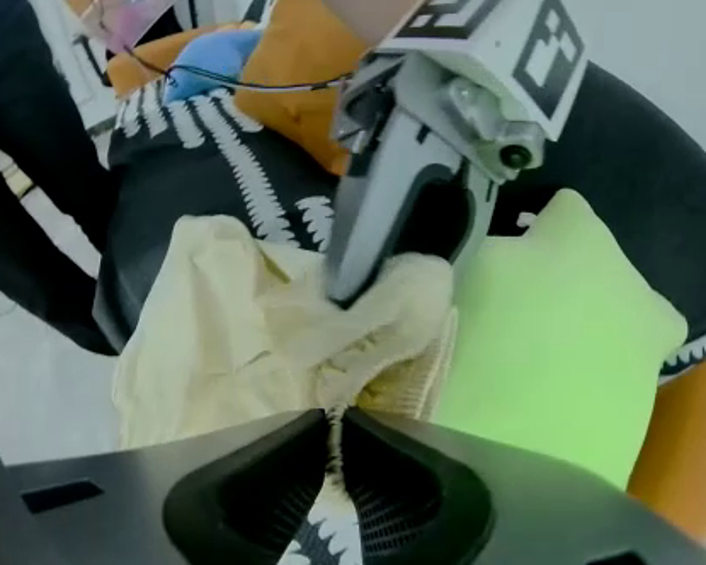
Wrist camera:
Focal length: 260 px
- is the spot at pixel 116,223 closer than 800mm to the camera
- yes
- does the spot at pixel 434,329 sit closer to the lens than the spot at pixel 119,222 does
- yes
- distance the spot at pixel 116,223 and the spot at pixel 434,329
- Around 516mm, point to point.
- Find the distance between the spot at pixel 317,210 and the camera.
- Roughly 345mm from the viewpoint.
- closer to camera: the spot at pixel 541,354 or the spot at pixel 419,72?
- Looks like the spot at pixel 419,72.
